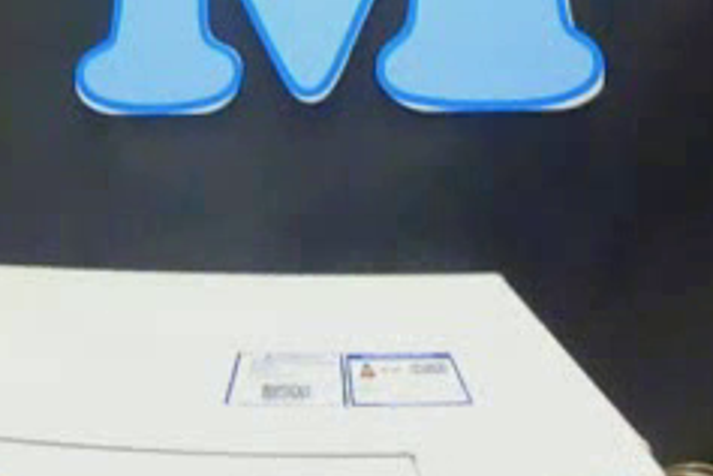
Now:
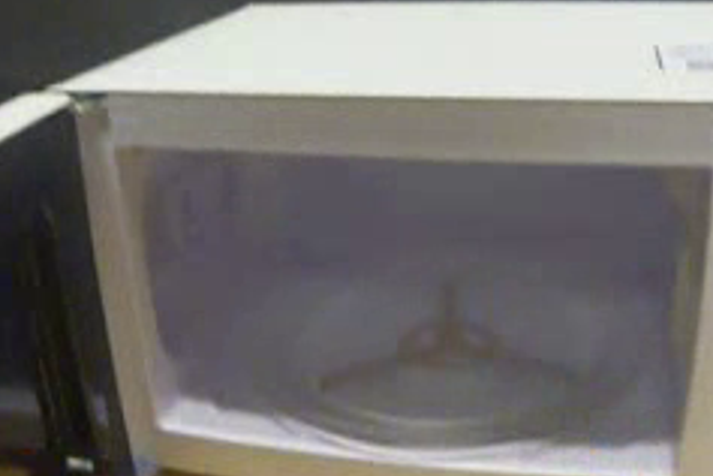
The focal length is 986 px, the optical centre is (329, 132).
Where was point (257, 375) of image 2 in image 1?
out of view
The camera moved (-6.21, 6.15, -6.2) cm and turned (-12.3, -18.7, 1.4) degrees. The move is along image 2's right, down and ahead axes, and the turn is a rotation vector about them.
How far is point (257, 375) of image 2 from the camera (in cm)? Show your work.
Same point in image 1: out of view, so can't triangulate
Depth by eye ≈ 49.2 cm
